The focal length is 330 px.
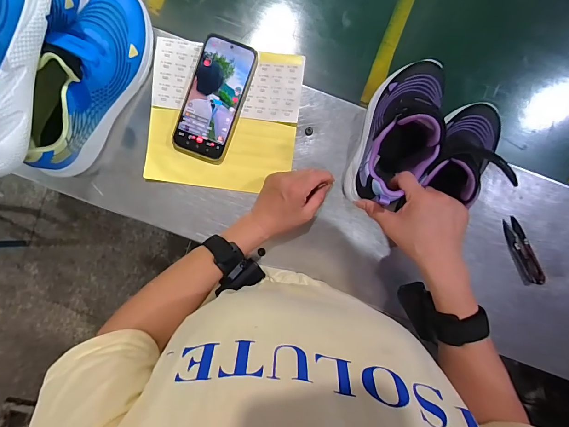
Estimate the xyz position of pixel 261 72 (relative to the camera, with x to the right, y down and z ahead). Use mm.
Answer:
(-35, -198, 457)

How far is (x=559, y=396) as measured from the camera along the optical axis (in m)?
0.726

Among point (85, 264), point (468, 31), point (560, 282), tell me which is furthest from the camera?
point (85, 264)

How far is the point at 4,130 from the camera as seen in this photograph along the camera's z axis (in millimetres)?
311

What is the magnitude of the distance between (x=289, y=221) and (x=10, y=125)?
31.9cm

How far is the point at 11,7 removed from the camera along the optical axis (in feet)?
0.949

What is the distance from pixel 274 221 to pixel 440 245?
0.195 metres

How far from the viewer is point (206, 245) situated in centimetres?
40.6

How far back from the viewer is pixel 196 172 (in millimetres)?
464

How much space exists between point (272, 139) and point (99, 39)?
0.249 m

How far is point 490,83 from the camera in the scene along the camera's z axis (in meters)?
0.700

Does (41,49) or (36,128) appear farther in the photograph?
(36,128)

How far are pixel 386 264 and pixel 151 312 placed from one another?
0.399m

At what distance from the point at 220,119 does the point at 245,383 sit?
0.346 m

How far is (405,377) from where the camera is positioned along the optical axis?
0.246 m

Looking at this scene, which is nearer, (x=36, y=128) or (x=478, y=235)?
(x=36, y=128)

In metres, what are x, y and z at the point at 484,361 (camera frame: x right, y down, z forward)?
(0.204, 0.153, 0.345)

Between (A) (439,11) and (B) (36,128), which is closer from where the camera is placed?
(B) (36,128)

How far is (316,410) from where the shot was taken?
8.21 inches

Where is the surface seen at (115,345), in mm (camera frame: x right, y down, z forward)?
(-159, 124, 298)

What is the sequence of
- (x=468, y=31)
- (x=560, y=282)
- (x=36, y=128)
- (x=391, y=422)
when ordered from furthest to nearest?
(x=468, y=31) > (x=560, y=282) > (x=36, y=128) > (x=391, y=422)

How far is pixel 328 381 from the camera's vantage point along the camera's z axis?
231 mm

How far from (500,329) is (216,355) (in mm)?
487
